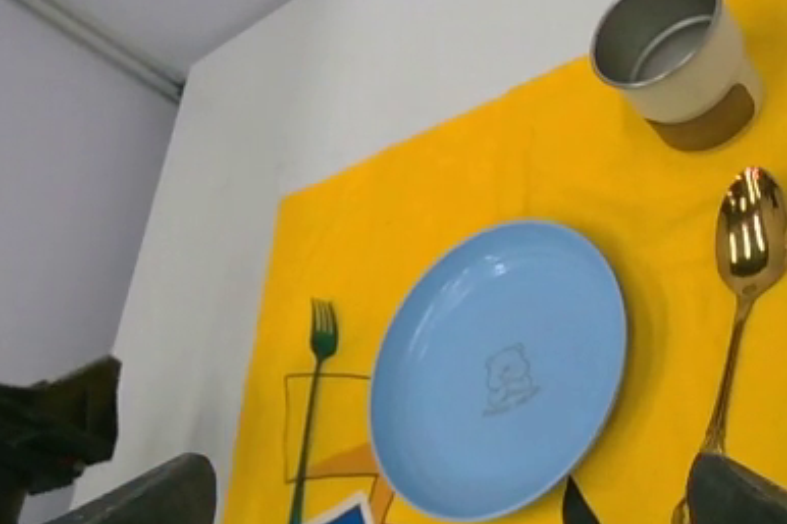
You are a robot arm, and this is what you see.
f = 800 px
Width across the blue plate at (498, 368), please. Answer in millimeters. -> 198 mm.
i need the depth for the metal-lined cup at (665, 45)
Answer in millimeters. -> 478 mm.
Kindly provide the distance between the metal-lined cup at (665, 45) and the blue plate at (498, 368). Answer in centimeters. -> 22.3 cm.
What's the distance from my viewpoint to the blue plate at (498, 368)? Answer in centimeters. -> 52.6 cm.
